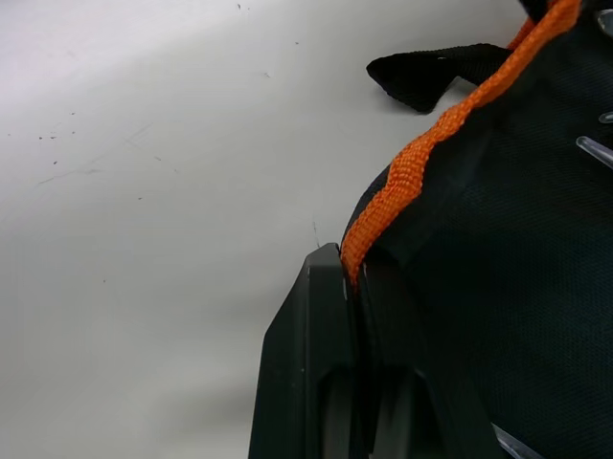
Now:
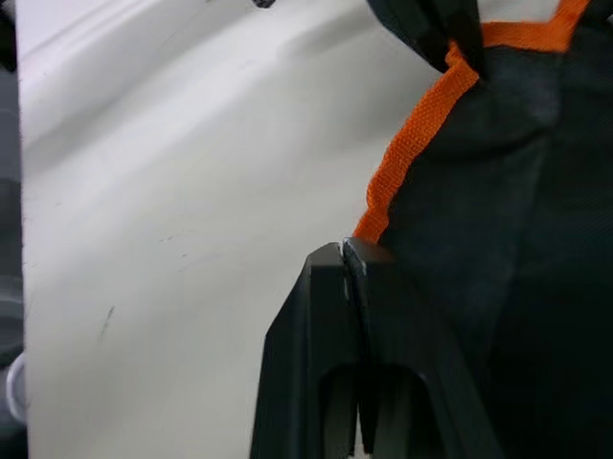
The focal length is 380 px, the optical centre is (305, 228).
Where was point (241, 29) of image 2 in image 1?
out of view
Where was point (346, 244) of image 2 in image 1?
moved
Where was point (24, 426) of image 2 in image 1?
out of view
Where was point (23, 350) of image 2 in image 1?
out of view
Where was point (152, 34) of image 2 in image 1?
out of view
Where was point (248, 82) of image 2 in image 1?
out of view
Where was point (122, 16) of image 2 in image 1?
out of view
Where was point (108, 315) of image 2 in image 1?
out of view
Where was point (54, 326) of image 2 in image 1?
out of view
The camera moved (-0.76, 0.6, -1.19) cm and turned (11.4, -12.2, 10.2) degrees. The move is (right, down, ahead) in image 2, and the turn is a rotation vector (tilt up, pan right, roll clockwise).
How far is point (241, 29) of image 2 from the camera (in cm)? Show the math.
Match in image 1: out of view, so can't triangulate
Depth ≈ 21.6 cm
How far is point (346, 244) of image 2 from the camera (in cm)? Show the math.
Match in image 1: it moved, so can't triangulate
Depth ≈ 8.8 cm
